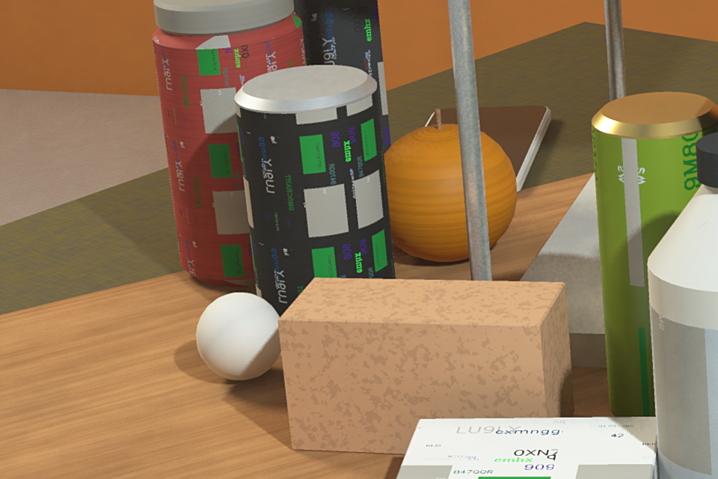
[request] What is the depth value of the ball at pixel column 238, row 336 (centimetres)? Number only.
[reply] 103.2
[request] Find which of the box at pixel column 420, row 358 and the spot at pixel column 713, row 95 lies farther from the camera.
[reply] spot at pixel column 713, row 95
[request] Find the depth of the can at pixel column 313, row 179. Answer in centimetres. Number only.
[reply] 104.6
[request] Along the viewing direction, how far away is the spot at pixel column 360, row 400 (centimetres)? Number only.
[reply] 95.8
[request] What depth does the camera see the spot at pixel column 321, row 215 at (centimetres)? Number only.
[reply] 105.2
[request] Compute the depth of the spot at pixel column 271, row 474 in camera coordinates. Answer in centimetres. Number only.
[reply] 95.6
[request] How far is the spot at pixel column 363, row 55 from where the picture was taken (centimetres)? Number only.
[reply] 119.7
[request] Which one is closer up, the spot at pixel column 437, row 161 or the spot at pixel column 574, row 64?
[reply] spot at pixel column 437, row 161
